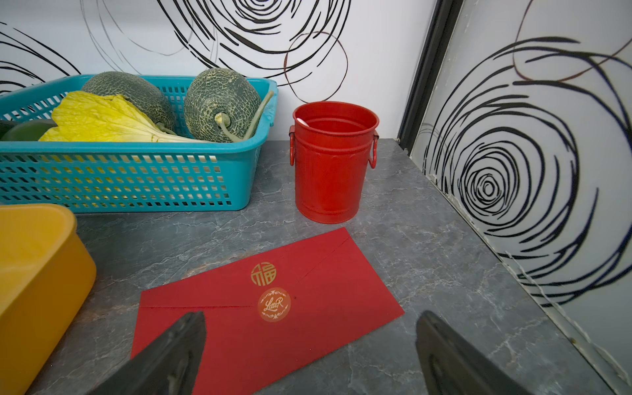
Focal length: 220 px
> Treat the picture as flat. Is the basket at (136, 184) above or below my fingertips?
Above.
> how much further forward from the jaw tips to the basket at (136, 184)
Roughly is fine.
About 16 cm.
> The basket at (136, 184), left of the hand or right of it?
Left.
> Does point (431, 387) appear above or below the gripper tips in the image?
Below.
